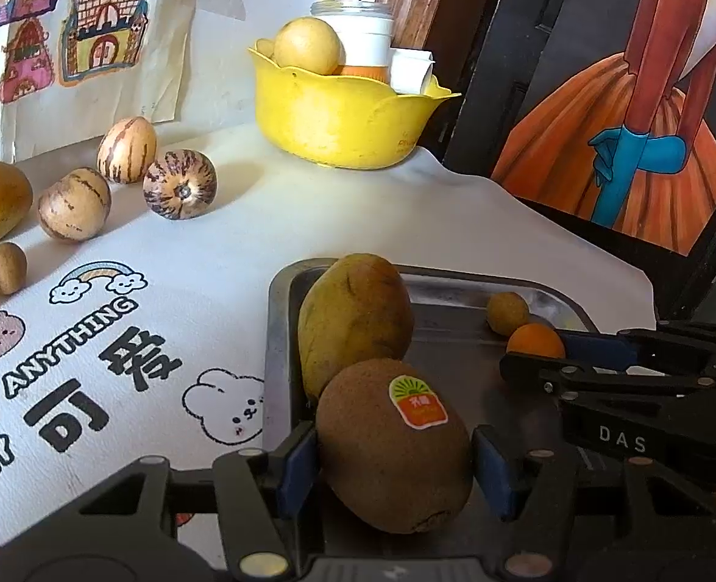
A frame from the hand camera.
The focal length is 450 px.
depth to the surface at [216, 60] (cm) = 39.6
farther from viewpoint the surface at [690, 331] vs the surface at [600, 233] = surface at [600, 233]
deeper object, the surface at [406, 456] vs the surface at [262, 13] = surface at [262, 13]
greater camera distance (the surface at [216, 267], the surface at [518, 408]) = surface at [216, 267]
